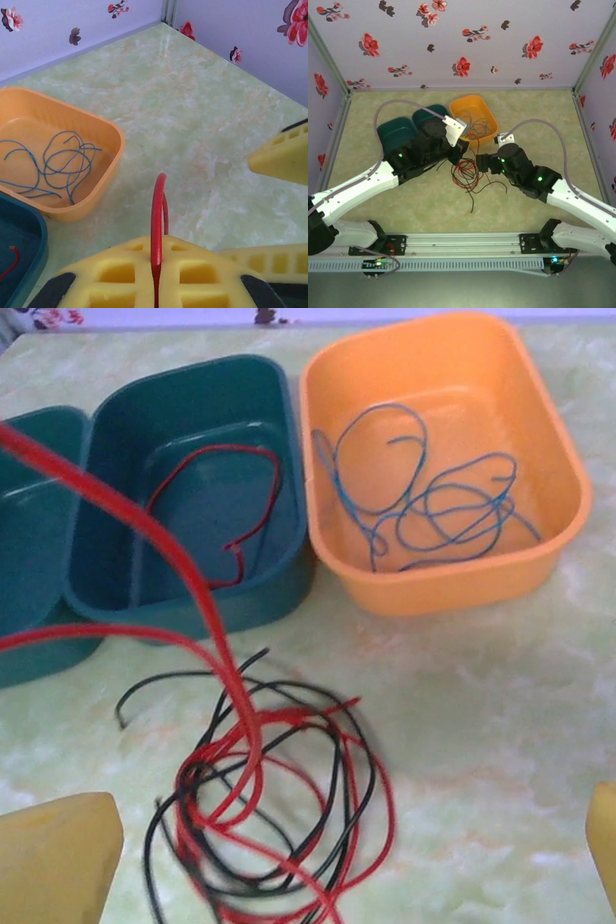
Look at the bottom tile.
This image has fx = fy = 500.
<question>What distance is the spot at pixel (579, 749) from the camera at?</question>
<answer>Looks like 264 mm.</answer>
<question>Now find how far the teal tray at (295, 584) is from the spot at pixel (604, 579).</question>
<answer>201 mm</answer>
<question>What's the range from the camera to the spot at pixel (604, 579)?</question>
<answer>It's about 309 mm away.</answer>
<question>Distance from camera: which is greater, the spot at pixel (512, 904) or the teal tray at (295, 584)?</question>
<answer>The teal tray at (295, 584) is farther.</answer>
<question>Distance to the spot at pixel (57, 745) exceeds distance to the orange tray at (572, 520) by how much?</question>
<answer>83 mm.</answer>
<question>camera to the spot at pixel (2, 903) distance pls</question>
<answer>That's 68 mm.</answer>
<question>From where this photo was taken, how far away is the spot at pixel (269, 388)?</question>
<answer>Approximately 421 mm.</answer>
